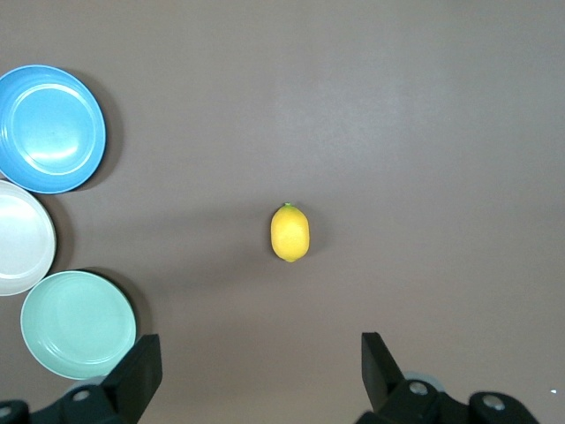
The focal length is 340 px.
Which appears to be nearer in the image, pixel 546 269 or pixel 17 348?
pixel 546 269

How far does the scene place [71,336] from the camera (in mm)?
602

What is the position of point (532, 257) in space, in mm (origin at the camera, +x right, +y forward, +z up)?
(416, 567, -74)

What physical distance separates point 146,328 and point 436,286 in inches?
20.14

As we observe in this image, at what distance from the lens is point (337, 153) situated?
0.552m

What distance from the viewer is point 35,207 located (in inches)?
22.02

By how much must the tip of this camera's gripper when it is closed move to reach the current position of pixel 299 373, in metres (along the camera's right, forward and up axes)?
(0.038, 0.445, -0.226)

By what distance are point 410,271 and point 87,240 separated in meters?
0.553

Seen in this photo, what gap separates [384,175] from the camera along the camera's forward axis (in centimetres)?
55.4

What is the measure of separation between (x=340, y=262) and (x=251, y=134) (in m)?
0.258

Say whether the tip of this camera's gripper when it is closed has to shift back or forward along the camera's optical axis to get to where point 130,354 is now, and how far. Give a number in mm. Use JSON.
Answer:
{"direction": "back", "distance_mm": 35}

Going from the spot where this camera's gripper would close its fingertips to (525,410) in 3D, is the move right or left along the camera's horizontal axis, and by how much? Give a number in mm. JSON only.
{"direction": "right", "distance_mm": 78}

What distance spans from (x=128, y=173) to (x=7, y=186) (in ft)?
0.640

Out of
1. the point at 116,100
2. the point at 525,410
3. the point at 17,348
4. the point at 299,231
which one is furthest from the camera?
the point at 17,348

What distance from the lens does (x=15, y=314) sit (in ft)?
1.981

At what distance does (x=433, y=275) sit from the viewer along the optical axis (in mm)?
576

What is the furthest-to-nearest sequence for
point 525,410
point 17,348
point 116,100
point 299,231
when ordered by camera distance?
1. point 17,348
2. point 116,100
3. point 299,231
4. point 525,410

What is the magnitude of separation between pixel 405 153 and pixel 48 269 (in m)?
0.625

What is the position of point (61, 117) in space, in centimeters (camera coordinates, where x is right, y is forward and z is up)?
(-36.1, 54.6, 15.4)

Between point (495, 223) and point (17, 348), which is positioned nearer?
point (495, 223)

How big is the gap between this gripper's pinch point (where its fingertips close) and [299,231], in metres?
0.352

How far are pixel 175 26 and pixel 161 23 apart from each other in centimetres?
2.3

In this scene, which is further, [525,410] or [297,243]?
[297,243]

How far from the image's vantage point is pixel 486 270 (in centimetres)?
57.3

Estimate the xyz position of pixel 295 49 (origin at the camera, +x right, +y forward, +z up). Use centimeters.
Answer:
(1.7, 53.0, 25.5)

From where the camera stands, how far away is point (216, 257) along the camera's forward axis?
0.582 meters

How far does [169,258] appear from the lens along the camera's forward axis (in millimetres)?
584
